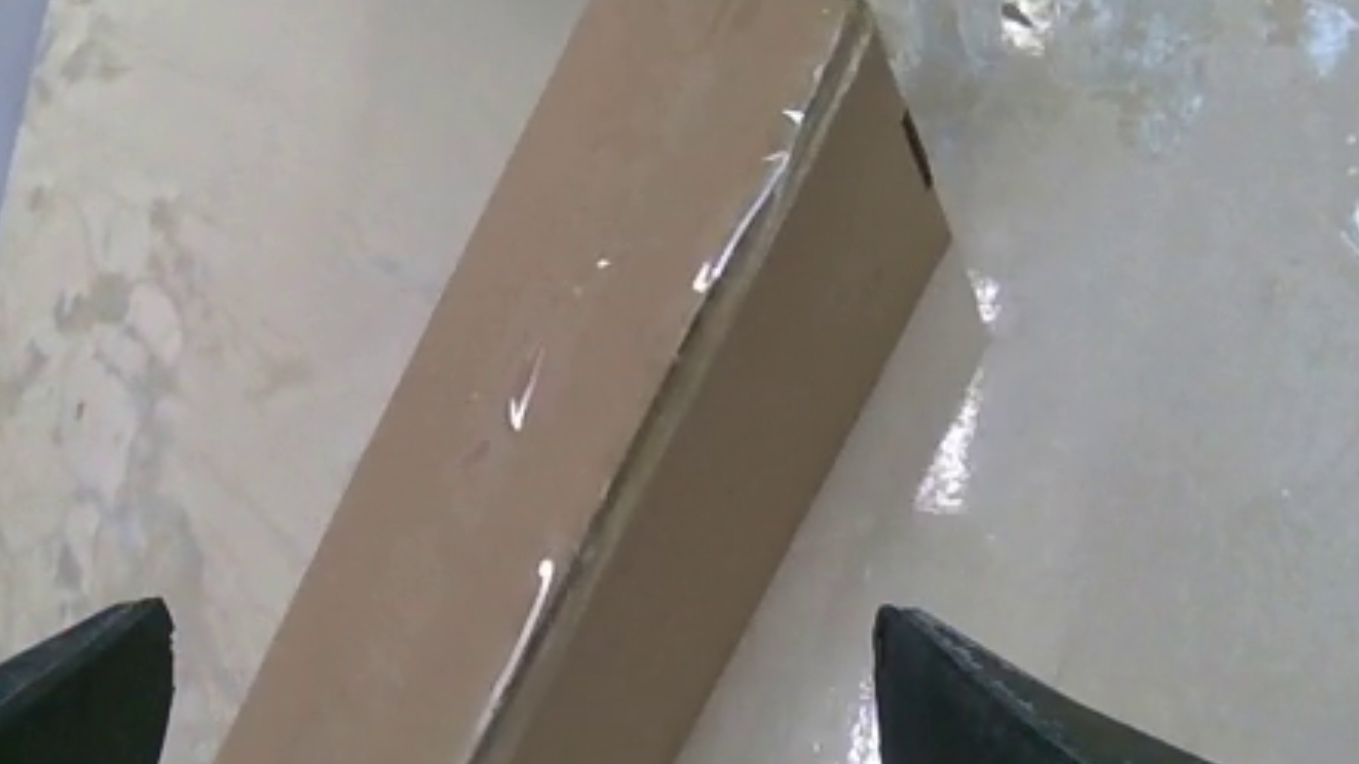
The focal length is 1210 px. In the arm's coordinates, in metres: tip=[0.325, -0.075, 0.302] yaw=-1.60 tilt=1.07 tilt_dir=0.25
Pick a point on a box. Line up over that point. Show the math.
Box: at (710, 235)
Spot straight below the gripper: (923, 633)
Gap right in the picture: about -0.008 m
Gap up in the picture: about 0.083 m
Picture right, in the arm's axes = (cos(yaw), sin(yaw)) = (cos(-1.60), sin(-1.60)) = (-0.029, -1.000)
Picture up, in the arm's axes = (-sin(yaw), cos(yaw)) = (1.000, -0.029)
Move = gap right * picture right + gap up * picture up = -0.008 * (-0.029, -1.000) + 0.083 * (1.000, -0.029) = (0.083, 0.006) m
Goal = tip + move = (0.325, -0.075) + (0.083, 0.006) = (0.408, -0.069) m
Distance to move = sqrt(0.083^2 + 0.006^2) = 0.083 m
Lined up before moving (within 0.02 m)? 0.083 >= 0.02, so no
